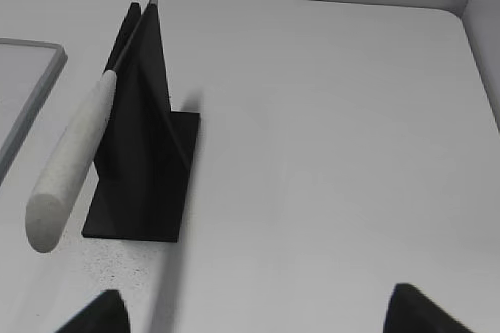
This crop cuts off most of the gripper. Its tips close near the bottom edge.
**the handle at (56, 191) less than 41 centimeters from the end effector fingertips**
Yes

